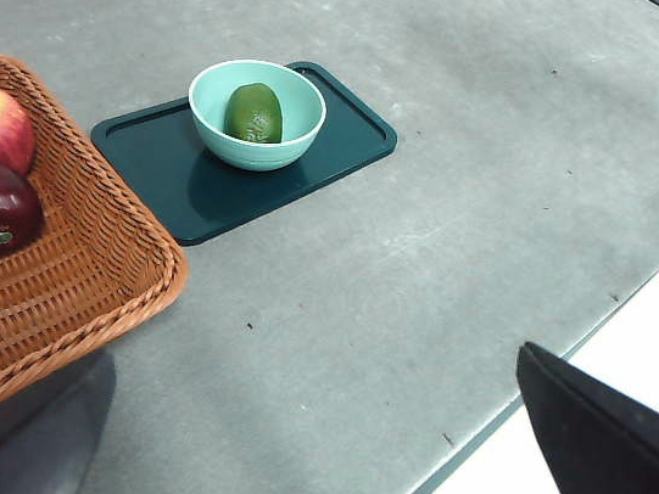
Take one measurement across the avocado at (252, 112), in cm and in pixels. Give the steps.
True size ~ 4.9 cm
Endpoints: (225, 112), (280, 112)
Apparent size = 280 - 225 = 55 px
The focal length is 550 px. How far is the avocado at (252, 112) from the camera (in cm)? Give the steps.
Distance = focal length * true size / apparent size = 550 * 4.9 / 55 = 49.0 cm
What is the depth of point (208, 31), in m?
0.641
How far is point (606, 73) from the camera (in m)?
0.737
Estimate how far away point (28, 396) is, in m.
0.098
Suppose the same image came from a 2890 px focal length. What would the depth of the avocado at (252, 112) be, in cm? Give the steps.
Distance = focal length * true size / apparent size = 2890 * 4.9 / 55 = 257.5 cm
